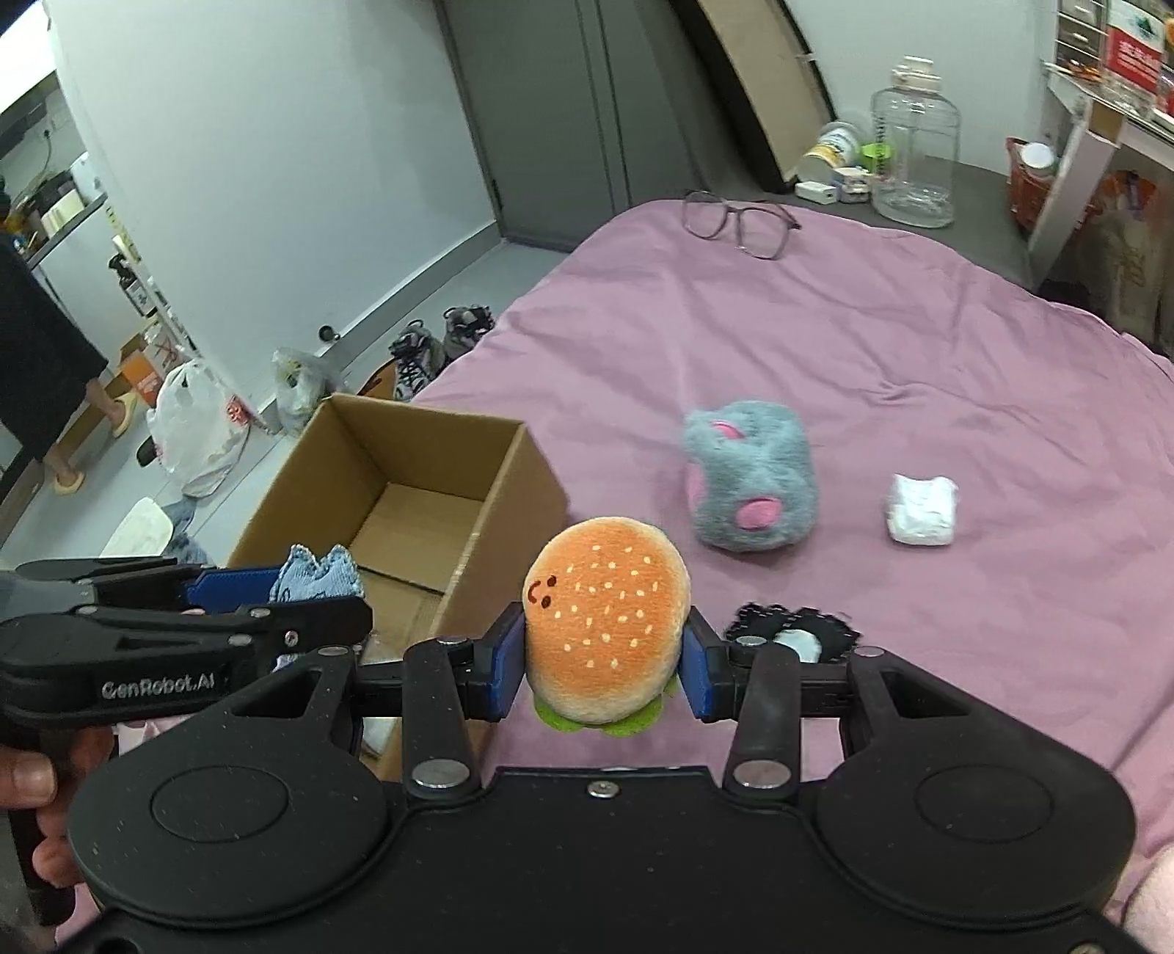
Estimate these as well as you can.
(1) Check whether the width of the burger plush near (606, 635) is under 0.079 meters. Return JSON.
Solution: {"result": true}
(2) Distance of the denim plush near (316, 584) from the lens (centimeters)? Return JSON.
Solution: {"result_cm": 18.4}
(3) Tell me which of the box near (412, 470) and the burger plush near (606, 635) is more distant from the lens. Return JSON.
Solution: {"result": "box"}
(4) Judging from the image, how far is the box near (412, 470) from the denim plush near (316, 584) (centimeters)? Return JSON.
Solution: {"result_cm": 18.5}
